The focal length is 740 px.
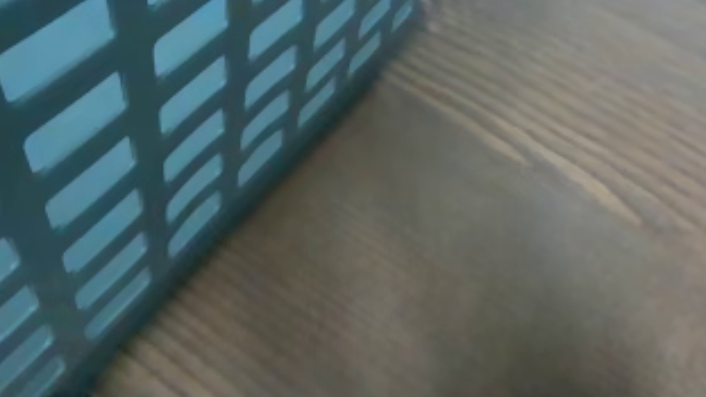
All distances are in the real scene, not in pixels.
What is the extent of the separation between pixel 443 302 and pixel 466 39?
163 millimetres

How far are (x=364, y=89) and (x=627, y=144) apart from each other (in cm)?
13.6

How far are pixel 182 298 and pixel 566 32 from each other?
0.835 feet

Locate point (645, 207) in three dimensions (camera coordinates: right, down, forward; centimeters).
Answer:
(14.0, 0.5, 33.8)

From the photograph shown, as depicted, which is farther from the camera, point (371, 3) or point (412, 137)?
point (412, 137)

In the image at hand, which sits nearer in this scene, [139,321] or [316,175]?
[139,321]

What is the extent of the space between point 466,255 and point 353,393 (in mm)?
78

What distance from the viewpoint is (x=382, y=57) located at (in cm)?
34.8

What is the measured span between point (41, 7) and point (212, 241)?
16.5 centimetres

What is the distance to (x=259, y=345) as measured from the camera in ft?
0.95

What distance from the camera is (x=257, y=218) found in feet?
1.06

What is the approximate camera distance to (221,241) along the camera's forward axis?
314mm

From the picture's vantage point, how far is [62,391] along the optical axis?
247 millimetres

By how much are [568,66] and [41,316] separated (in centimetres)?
29.2

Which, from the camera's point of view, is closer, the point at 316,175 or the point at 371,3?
the point at 371,3

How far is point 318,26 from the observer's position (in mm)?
252

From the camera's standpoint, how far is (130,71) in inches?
6.72

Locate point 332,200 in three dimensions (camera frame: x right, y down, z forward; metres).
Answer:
(-0.008, 0.001, 0.329)

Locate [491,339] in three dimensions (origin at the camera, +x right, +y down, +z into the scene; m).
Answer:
(0.056, 0.057, 0.295)

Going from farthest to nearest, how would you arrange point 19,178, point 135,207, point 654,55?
1. point 654,55
2. point 135,207
3. point 19,178

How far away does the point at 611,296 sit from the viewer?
0.31 meters

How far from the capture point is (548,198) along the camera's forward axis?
0.34m

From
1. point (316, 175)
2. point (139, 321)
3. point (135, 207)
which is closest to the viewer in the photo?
point (135, 207)
